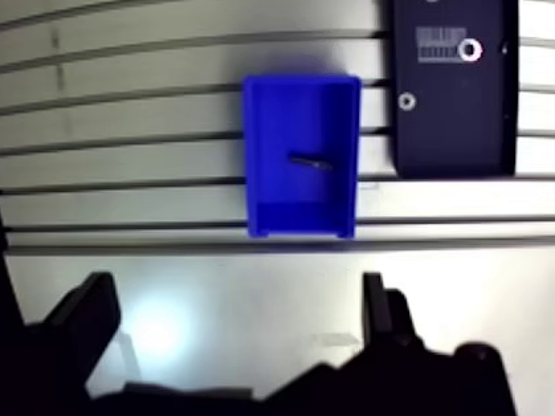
Input: Can you tell if point column 468, row 32 is more than 0.3 m away from the camera?
Output: Yes.
Input: Can you tell if point column 1, row 121 is more than 1 m away from the camera?
Output: No.
Input: Can you tell if point column 29, row 178 is more than 0.2 m away from the camera?
Output: Yes.
Input: Can you tell if point column 168, row 3 is more than 0.9 m away from the camera?
Output: No.
Input: Can you tell if point column 530, row 62 is more than 0.2 m away from the camera?
Output: Yes.
